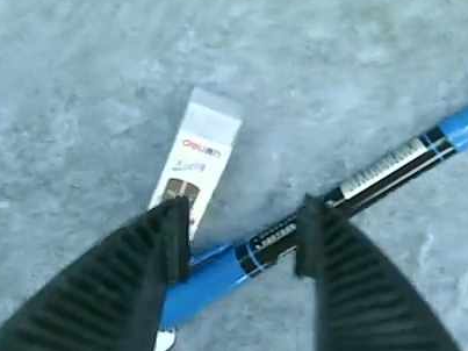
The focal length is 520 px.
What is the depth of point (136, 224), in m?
0.114
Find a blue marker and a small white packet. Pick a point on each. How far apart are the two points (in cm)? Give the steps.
Blue marker: pixel (364, 176), depth ≈ 16.0 cm
Small white packet: pixel (199, 157), depth ≈ 15.6 cm
Difference across the image ≈ 5.1 cm
Depth difference = 16.0 - 15.6 = 0.4 cm
Distance = √(difference across the image² + depth difference²) = √(5.1² + 0.4²) = 5.1 cm
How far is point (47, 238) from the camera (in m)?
0.179
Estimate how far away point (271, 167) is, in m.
0.167
